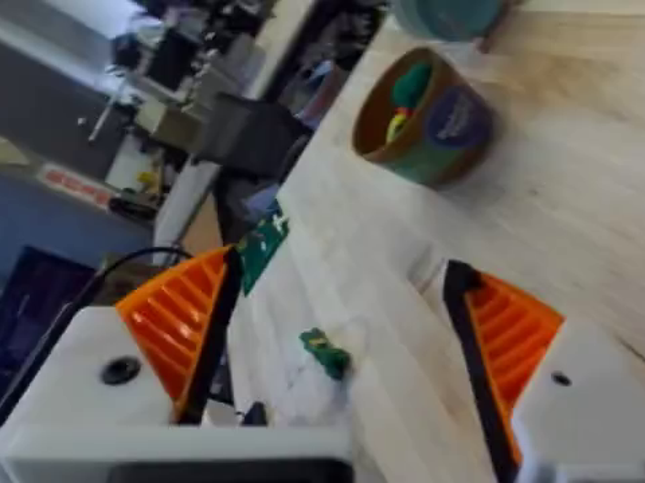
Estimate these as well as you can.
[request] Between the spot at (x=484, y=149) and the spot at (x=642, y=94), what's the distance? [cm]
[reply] 16 centimeters.
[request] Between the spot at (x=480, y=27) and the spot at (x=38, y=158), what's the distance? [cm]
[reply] 337 centimeters.
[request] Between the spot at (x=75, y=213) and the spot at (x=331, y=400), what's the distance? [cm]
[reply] 299 centimeters.
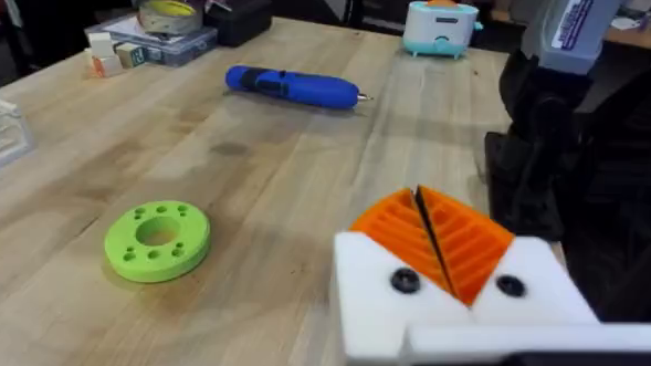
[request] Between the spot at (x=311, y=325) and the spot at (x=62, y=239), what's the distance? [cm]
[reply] 24 centimeters.
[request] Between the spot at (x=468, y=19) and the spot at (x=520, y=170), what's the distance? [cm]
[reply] 43 centimeters.
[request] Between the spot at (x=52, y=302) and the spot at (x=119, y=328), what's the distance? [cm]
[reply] 6 centimeters.
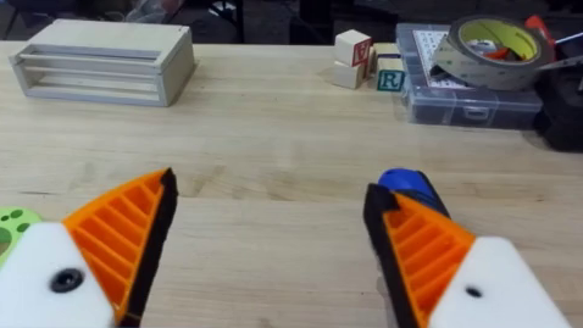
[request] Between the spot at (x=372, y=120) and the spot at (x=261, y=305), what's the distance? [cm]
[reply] 26 centimeters.
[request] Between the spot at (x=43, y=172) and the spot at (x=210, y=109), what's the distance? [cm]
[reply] 19 centimeters.
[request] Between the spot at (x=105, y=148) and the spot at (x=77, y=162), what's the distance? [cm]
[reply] 3 centimeters.
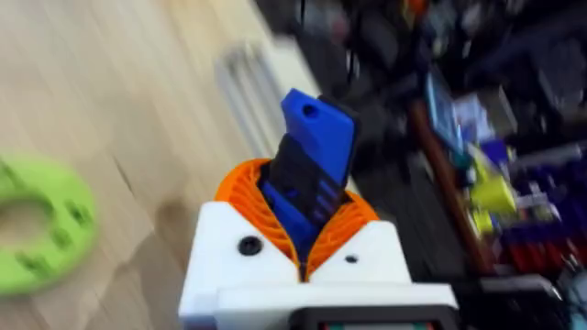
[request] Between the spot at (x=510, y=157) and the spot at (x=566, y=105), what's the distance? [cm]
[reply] 167 centimeters.
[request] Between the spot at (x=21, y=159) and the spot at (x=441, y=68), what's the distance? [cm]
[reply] 360 centimeters.
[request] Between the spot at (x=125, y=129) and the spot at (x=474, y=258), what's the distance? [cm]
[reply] 130 centimeters.
